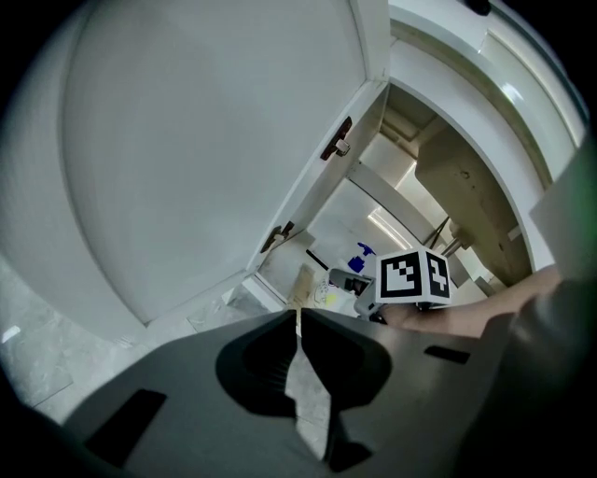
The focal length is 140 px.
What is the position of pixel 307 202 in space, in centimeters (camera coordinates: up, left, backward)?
(10.2, -2.4, -37.1)

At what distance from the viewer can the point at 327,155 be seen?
0.553 ft

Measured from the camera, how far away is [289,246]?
49.0 cm

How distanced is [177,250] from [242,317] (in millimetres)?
426

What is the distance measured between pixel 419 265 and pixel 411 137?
483 mm

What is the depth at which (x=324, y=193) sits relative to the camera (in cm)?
47.6

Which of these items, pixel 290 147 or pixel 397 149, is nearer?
pixel 290 147

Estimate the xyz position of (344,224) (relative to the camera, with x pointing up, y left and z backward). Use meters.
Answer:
(0.074, -0.225, -0.665)

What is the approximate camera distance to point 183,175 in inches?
2.41

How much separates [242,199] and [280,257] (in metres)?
0.316

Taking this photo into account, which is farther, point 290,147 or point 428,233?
point 428,233

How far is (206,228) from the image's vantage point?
10.7 cm

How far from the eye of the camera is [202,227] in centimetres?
10.3

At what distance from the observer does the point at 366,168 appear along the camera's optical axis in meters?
0.518

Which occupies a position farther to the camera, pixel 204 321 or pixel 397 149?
pixel 397 149

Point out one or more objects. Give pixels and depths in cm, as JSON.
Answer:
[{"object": "cabinet door", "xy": [186, 140], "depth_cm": 4.8}]

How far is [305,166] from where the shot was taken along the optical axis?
0.163m

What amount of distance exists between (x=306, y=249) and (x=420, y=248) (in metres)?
0.424
